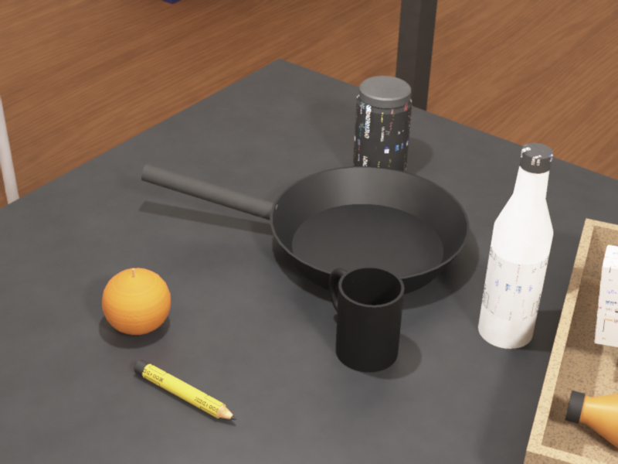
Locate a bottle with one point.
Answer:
(518,255)

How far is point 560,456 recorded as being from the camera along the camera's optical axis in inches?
33.49

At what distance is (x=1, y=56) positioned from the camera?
10.155 feet

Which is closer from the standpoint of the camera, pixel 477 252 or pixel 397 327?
pixel 397 327

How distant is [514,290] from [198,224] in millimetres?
424

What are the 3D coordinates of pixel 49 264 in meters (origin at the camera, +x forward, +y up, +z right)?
(1.179, -0.038, -0.310)

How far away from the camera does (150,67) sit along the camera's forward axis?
305.4 cm

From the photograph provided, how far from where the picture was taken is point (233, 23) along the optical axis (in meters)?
3.336

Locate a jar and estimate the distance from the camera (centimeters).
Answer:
(382,123), 126.2 centimeters

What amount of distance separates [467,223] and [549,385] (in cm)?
30.7

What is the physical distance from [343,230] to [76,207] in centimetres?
34.6

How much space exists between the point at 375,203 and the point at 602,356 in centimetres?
36.6

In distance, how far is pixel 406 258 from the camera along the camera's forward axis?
1.195 meters

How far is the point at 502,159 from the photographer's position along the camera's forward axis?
1395 mm

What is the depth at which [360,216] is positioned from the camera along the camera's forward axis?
1267 millimetres

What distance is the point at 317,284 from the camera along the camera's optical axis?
1155 mm

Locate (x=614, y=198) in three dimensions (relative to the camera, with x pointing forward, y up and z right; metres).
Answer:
(1.320, 0.045, 0.408)

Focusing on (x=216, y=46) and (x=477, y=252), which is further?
(x=216, y=46)

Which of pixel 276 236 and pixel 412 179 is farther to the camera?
pixel 412 179
